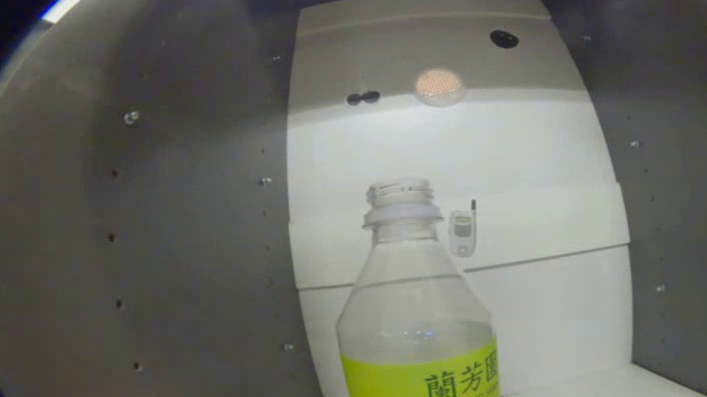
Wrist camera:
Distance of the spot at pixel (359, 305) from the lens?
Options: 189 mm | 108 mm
108 mm
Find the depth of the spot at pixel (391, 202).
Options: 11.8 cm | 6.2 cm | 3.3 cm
11.8 cm
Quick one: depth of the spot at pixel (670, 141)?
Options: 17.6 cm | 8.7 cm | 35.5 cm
17.6 cm
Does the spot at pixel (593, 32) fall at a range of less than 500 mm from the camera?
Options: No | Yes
Yes
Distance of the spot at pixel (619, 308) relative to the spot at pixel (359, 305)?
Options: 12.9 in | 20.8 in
12.9 in
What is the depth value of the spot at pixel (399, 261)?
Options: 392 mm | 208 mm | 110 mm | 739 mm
110 mm
